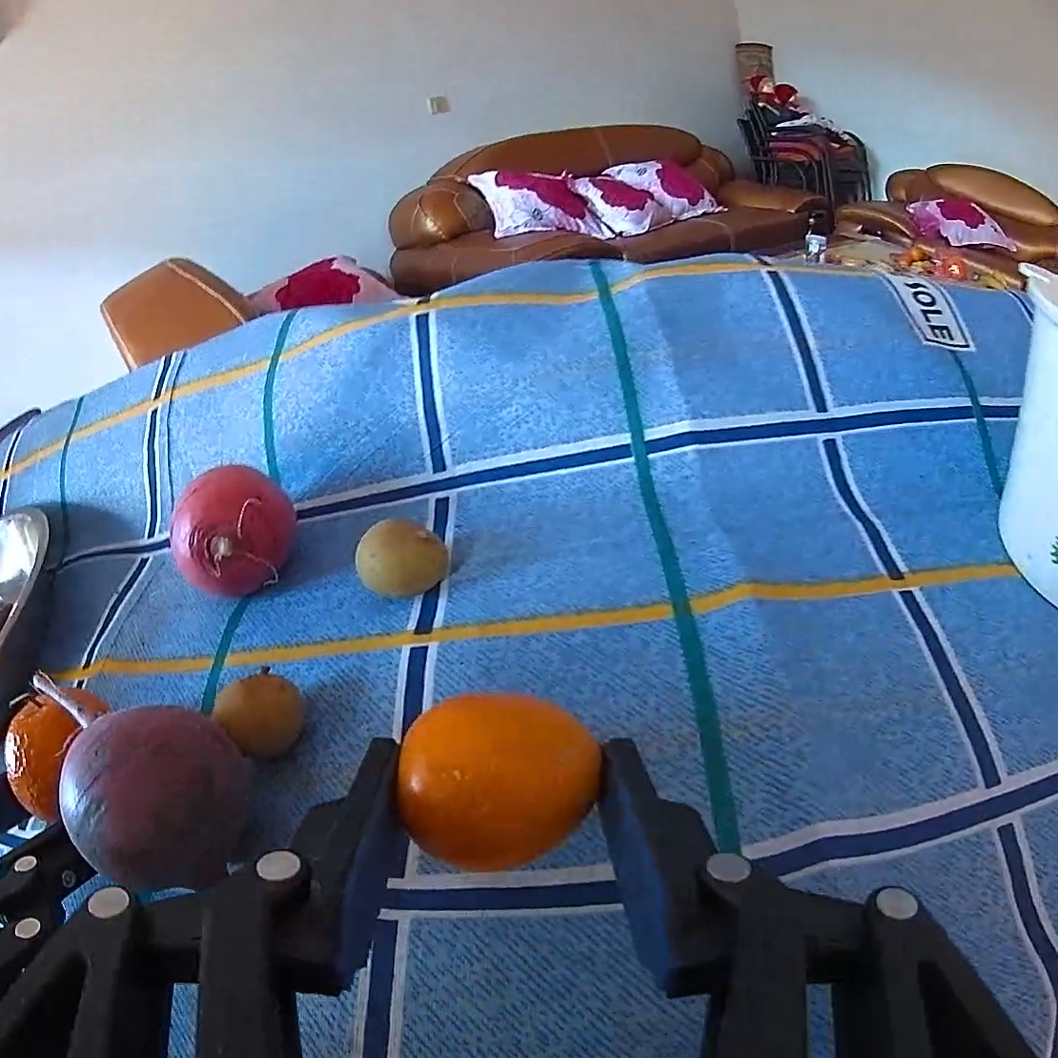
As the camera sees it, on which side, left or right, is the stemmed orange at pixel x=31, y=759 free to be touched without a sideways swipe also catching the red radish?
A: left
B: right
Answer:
A
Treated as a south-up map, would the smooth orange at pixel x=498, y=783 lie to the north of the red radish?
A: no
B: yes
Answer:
B
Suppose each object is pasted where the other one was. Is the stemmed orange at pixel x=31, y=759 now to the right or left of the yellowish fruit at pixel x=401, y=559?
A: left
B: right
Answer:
B
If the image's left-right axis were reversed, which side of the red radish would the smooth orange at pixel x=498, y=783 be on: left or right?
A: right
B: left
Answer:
B
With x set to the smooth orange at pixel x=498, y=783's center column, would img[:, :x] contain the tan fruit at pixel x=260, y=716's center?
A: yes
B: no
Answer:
A
